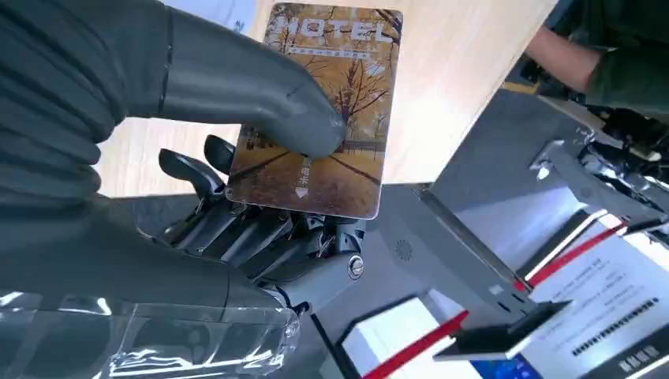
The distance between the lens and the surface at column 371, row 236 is 2.43 m.
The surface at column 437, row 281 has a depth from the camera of 1.33 m.
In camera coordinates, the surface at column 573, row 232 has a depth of 5.76 m.
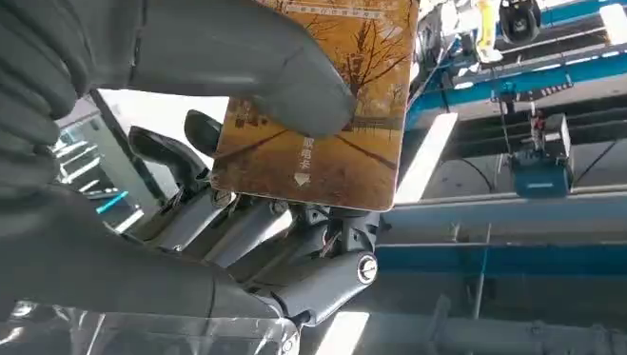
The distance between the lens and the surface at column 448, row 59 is 4.63 m.
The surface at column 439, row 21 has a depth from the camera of 4.94 m.
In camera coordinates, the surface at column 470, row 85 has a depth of 4.14 m.
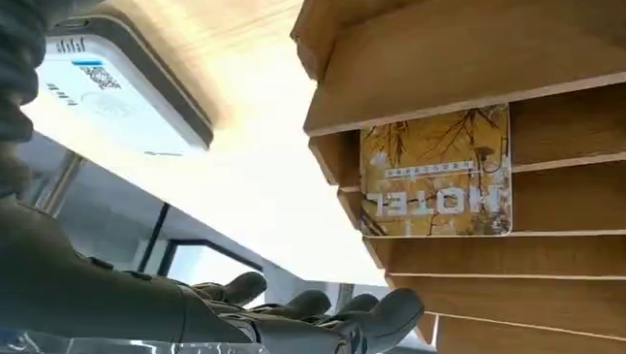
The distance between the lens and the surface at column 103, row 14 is 0.24 m.
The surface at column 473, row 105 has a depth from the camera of 0.11 m.
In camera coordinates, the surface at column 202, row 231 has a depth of 3.49 m.
